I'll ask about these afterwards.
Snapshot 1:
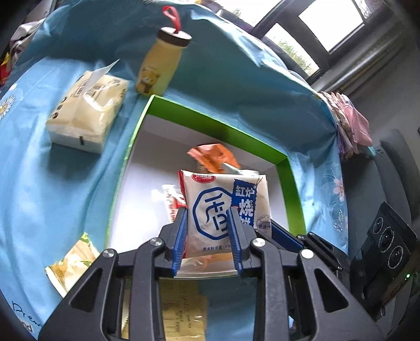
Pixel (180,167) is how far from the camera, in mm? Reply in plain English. The camera is 243 millimetres from pixel (180,167).
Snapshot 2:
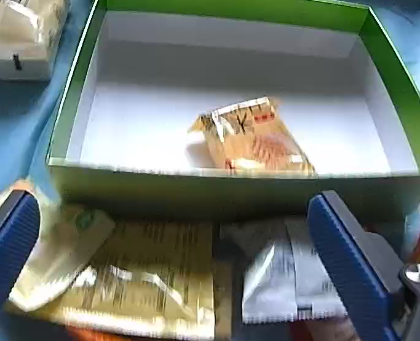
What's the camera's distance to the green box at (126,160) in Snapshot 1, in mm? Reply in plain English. Maybe 129 millimetres.
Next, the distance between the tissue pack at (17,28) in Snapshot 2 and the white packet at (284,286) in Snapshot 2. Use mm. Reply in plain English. My estimate is 287 millimetres.
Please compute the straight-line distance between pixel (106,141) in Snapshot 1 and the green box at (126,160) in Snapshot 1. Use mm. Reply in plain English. It's about 97 millimetres.
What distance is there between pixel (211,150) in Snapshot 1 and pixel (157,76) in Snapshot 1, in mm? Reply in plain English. 182 millimetres or so.
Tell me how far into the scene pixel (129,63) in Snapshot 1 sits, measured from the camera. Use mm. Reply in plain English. Around 264 millimetres.
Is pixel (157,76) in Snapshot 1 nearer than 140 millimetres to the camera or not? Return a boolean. false
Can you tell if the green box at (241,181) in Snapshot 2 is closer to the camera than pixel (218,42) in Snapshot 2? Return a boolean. true
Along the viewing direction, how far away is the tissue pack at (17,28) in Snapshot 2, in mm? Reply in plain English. 275 millimetres.
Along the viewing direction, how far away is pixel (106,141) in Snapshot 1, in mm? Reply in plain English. It's 188 millimetres away.
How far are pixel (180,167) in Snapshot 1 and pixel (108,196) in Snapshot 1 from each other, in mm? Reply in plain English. Best guess: 117 millimetres.
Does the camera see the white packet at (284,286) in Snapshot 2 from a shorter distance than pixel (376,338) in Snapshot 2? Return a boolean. false
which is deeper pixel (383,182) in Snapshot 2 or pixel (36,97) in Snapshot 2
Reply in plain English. Pixel (36,97) in Snapshot 2 sits farther back.
